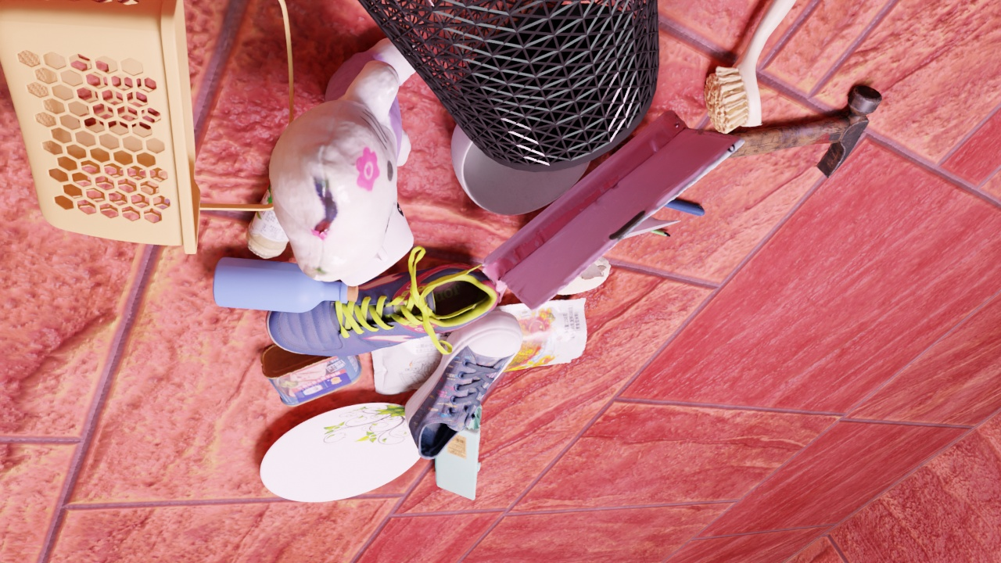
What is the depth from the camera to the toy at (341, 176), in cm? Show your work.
Opposite edges: (365, 50), (365, 281)
Physical span across the line of sight ≈ 17.4 cm
Apparent span = 281 − 50 = 231 px
Focal length ≈ 720 px
Depth = focal length × physical span / apparent span = 720 × 17.4 / 231 = 54.2 cm
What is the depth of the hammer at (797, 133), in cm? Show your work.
Opposite edges: (732, 157), (881, 100)
Physical span across the line of sight ≈ 18.2 cm
Apparent span = √((881 − 732)² + (157 − 100)²) = 160 px
Depth = focal length × physical span / apparent span = 720 × 18.2 / 160 = 81.9 cm
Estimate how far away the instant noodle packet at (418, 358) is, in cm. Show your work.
Opposite edges: (372, 363), (586, 324)
Physical span across the line of sight ≈ 27.5 cm
Apparent span = √((586 − 372)² + (363 − 324)²) = 218 px
Depth = focal length × physical span / apparent span = 720 × 27.5 / 218 = 90.8 cm
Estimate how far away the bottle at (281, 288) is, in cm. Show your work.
Opposite edges: (213, 281), (348, 292)
Physical span across the line of sight ≈ 13.1 cm
Apparent span = √((348 − 213)² + (292 − 281)²) = 135 px
Depth = focal length × physical span / apparent span = 720 × 13.1 / 135 = 69.9 cm
